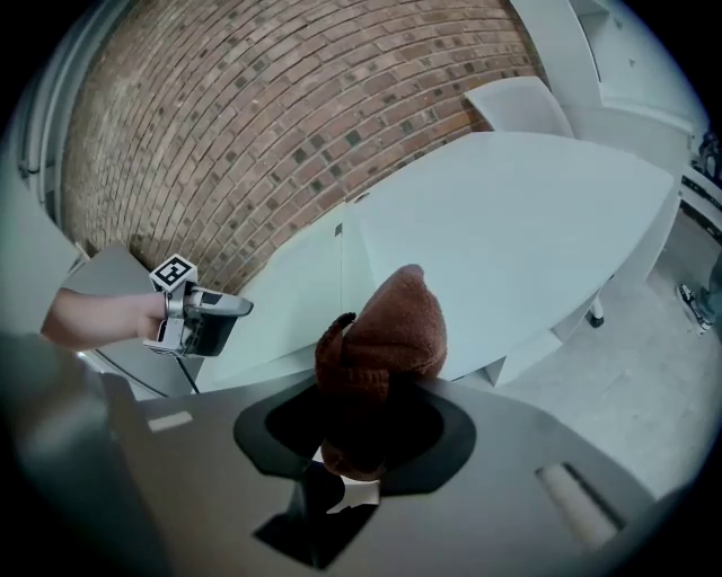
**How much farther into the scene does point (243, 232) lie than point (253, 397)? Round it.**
roughly 22 inches

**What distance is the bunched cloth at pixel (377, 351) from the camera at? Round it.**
roughly 3 inches

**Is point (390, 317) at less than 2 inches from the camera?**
no

